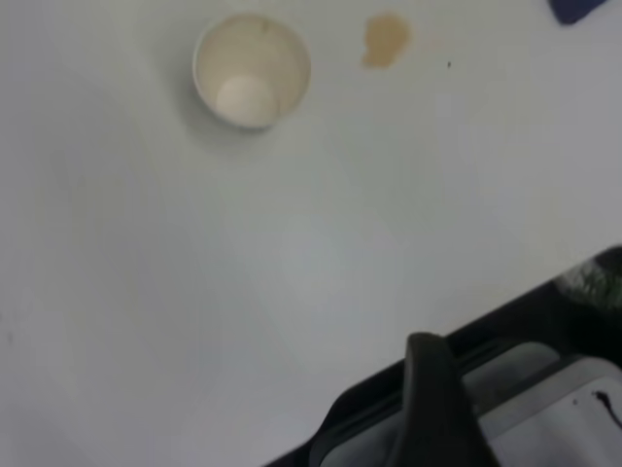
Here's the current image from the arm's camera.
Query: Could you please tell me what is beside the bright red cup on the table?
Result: The cup is white, not red.
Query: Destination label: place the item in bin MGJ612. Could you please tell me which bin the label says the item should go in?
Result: The label says the item should go in bin MGJ612.
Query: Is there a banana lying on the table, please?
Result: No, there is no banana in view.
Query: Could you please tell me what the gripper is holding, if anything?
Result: Nothing that can be seen.
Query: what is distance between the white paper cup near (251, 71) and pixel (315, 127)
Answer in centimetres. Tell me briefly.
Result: Around 7.9 cm.
